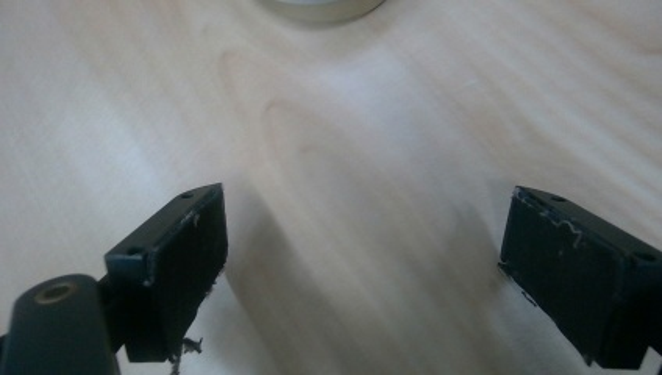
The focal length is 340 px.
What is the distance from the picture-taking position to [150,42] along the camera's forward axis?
0.133 metres

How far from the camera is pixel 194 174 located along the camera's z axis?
0.117 metres

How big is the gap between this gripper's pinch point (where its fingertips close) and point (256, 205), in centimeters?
3.3

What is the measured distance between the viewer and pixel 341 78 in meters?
0.125

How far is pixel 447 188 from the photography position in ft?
0.367

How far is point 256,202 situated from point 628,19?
15.4 centimetres

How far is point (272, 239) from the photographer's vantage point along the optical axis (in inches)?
4.30

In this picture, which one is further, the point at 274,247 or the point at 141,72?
the point at 141,72

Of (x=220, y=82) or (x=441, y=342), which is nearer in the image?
(x=441, y=342)

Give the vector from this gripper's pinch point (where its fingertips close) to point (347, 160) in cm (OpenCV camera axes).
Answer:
(-0.3, -1.6, 0.3)

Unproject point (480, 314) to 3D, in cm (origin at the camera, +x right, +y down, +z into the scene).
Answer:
(4.4, 3.8, 10.0)

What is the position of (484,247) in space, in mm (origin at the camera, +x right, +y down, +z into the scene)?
(48, 19, 106)

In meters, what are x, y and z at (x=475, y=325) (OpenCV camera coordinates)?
(0.043, 0.041, 0.100)

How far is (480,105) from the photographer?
4.72 inches

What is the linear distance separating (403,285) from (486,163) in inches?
1.95

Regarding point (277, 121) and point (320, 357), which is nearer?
point (320, 357)

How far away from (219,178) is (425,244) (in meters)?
0.071

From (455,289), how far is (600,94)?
0.088 m

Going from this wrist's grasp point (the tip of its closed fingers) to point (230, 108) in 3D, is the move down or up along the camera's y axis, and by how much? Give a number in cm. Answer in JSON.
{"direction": "up", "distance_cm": 3.5}

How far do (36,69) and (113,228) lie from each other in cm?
7.6

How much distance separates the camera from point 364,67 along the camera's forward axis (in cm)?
12.6

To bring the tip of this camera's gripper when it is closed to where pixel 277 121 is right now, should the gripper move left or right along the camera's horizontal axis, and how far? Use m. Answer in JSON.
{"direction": "left", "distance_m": 0.028}

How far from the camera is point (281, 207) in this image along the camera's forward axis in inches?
4.41

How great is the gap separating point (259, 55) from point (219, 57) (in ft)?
0.051

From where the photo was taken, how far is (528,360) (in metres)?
0.097
